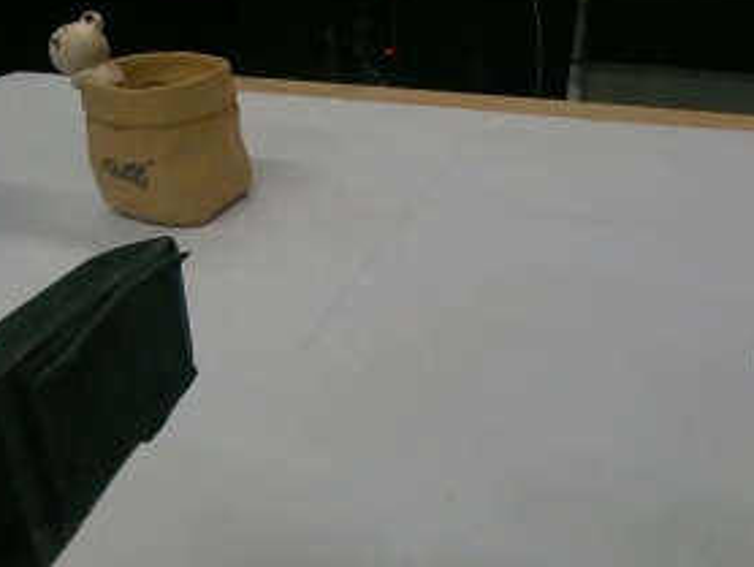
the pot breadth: 7.8 centimetres
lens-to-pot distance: 28.9 centimetres
